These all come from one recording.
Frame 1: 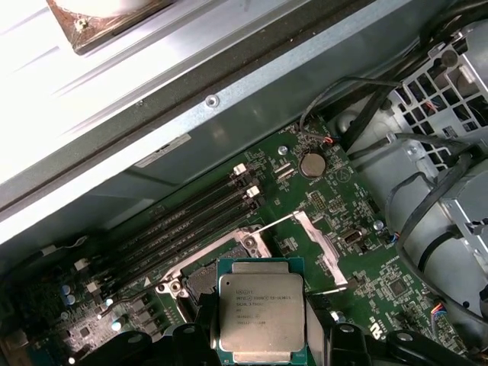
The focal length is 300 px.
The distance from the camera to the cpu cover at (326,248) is 20 cm.
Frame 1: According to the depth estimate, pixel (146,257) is 25 cm from the camera.
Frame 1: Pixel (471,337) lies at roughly 25 cm from the camera.
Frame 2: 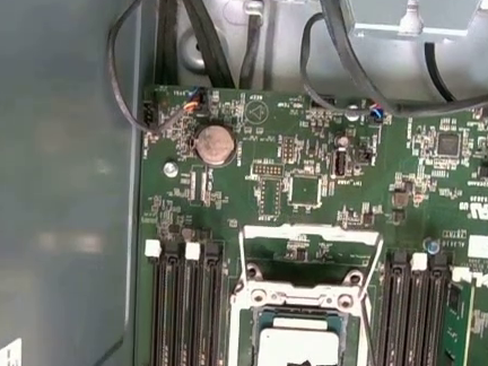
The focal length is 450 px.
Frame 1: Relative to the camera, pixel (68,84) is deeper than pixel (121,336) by 18 cm.
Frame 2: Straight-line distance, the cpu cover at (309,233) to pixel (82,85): 13 cm.
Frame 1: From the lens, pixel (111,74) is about 28 cm away.
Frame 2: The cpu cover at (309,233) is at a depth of 24 cm.
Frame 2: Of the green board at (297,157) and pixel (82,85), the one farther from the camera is the green board at (297,157).
